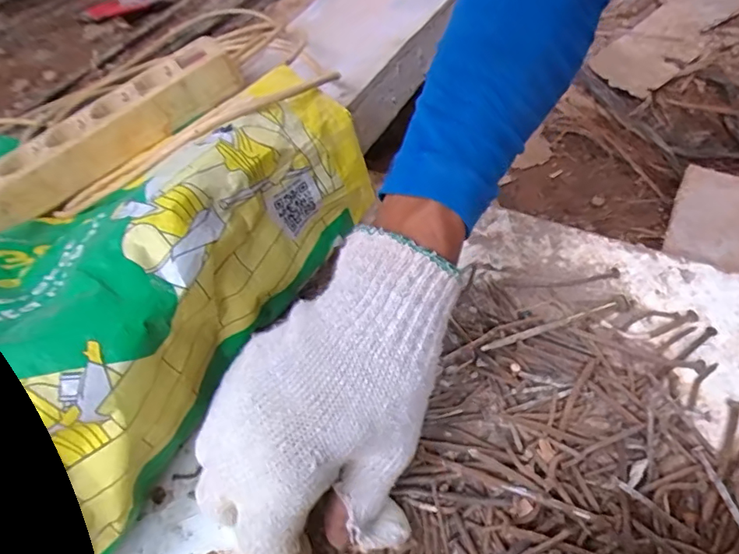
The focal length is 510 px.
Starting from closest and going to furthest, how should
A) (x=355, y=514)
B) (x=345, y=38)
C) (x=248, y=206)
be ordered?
1. (x=355, y=514)
2. (x=248, y=206)
3. (x=345, y=38)

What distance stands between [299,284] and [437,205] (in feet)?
0.432

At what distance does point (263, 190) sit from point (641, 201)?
1.132 ft

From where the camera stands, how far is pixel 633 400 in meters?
0.296

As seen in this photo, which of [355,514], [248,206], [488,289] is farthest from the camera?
[488,289]

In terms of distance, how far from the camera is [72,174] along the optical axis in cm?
42.6

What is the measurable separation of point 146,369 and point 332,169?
171 mm

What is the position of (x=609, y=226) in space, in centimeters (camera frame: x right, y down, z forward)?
(21.0, -4.4, 45.4)

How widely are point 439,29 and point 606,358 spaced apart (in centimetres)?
34.4

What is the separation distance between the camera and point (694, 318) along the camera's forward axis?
0.322 metres

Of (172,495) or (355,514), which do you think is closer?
(355,514)

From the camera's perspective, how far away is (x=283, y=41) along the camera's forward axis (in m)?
0.512

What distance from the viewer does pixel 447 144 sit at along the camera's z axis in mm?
253

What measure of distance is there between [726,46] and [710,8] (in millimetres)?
83

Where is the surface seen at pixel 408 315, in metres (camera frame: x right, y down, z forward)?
(0.018, 0.018, 0.235)

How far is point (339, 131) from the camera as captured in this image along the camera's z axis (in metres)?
0.341

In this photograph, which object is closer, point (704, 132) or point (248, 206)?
point (248, 206)

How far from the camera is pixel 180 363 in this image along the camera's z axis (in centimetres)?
26.9

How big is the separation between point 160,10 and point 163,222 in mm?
663

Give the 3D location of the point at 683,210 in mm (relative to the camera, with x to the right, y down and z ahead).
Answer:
(255, -54, 423)

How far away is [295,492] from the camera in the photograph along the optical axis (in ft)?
0.703

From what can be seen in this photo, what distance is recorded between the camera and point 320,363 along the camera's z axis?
23.0 centimetres
